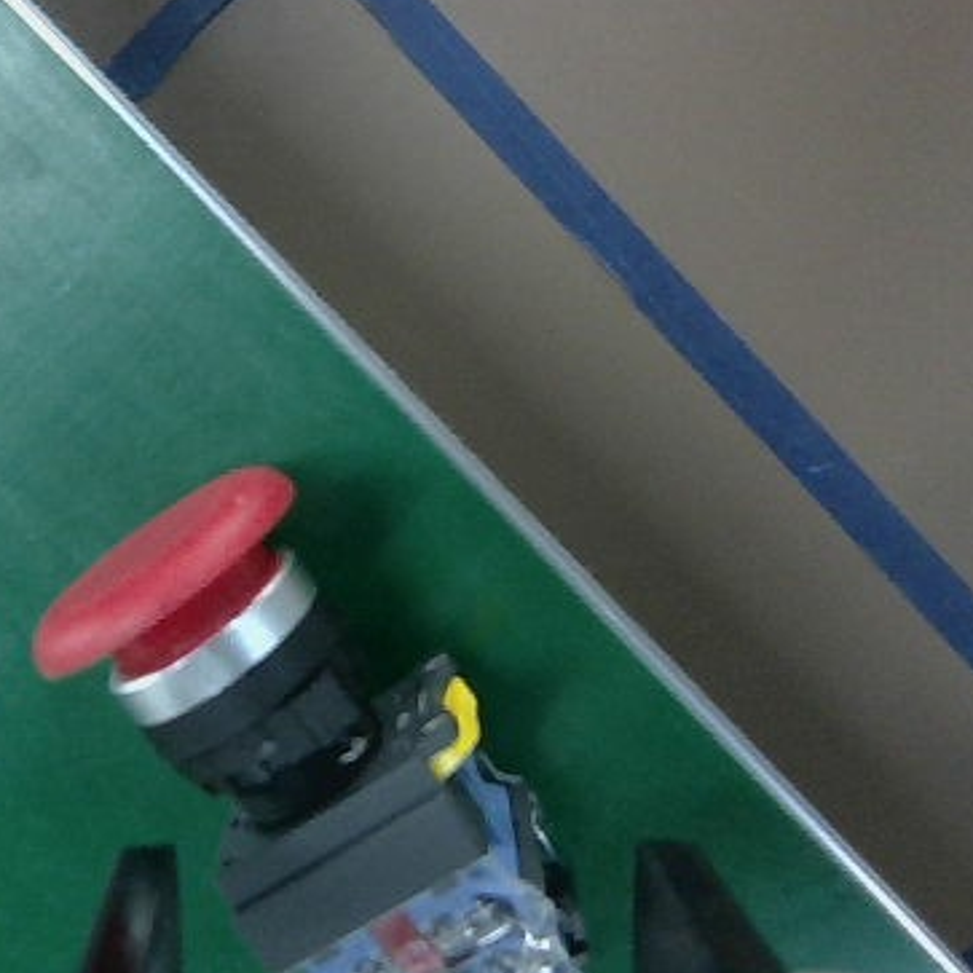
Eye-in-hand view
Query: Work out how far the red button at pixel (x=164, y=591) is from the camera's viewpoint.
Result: Roughly 154 mm from the viewpoint.
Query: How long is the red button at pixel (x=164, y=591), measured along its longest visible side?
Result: I'd put the red button at pixel (x=164, y=591) at 39 mm.
